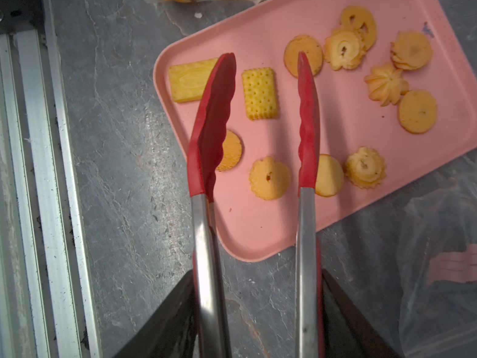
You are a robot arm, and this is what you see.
* **left or right from the gripper to the metal rail @ (29, 182):** Left
* **axial distance tip to the pink tray @ (255, 232):** 9.8 centimetres
* **approach-axis distance from the gripper tips to the metal rail @ (29, 182):** 11.8 centimetres
